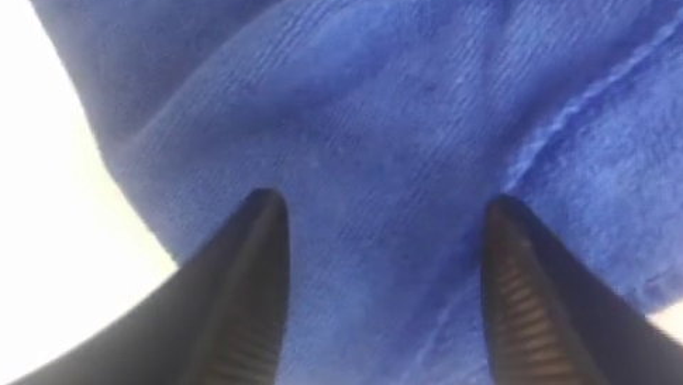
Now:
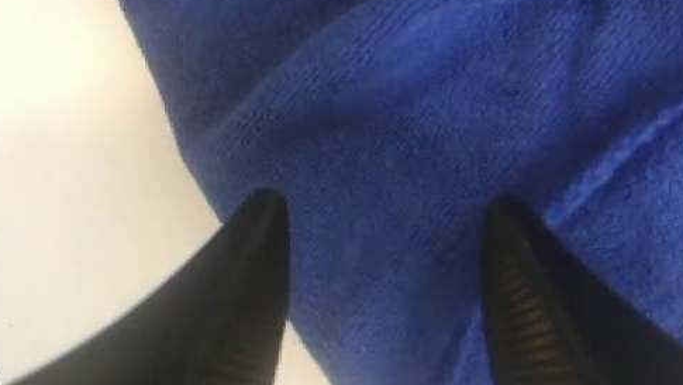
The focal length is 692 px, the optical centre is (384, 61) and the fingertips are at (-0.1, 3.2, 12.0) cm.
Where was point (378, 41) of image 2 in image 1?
[292, 41]
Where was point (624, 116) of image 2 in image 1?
[536, 106]
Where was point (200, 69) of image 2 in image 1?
[118, 76]
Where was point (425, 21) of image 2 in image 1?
[339, 21]
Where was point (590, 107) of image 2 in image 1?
[504, 99]
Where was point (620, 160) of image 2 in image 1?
[536, 149]
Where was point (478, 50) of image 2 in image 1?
[395, 47]
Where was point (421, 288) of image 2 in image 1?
[350, 285]
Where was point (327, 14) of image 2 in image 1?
[243, 16]
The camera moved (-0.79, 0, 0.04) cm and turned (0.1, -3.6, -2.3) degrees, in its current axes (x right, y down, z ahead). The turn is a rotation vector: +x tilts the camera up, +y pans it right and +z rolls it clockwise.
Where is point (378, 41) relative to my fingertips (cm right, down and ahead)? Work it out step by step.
Match in image 1: (292, 41)
Lens distortion: small
Without the rotation = (292, 41) rotated by (-0.1, 3.6, 2.3) degrees = (337, 40)
Parallax in x = 337 - 378 = -41 px
Pixels from centre = 337 - 384 = -47 px
Depth = (focal length * move right - pixels from centre * move ahead) / parallax = (692 * (-0.79) - (-47) * 0.04) / (-41) = (-546.68 - (-1.88)) / (-41) = -544.8 / (-41) = 13.3 cm
Right of the camera = (x - centre x) * depth / focal length = (378 - 384) * 13.3 / 692 = -0.1 cm
Down from the camera = (y - centre y) * depth / focal length = (41 - 61) * 13.3 / 692 = -0.4 cm
From the fingertips = (right, down, depth) - fingertips = (-0.1, -0.4, 13.3) - (-0.1, 3.2, 12.0) = (0.0, -3.6, 1.3) cm
Between the fingers? no
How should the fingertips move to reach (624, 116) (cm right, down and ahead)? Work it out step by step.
Match in image 1: (536, 106)
Lens distortion: small
Without the rotation = (536, 106) rotated by (-0.1, 3.6, 2.3) degrees = (580, 115)
Parallax in x = 580 - 624 = -44 px
Pixels from centre = 580 - 384 = 196 px
Depth = (focal length * move right - pixels from centre * move ahead) / parallax = (692 * (-0.79) - 196 * 0.04) / (-44) = (-546.68 - 7.84) / (-44) = -554.52 / (-44) = 12.6 cm
Right of the camera = (x - centre x) * depth / focal length = (624 - 384) * 12.6 / 692 = 4.4 cm
Down from the camera = (y - centre y) * depth / focal length = (116 - 61) * 12.6 / 692 = 1.0 cm
From the fingertips = (right, down, depth) - fingertips = (4.4, 1.0, 12.6) - (-0.1, 3.2, 12.0) = (4.5, -2.2, 0.6) cm
Between the fingers? no
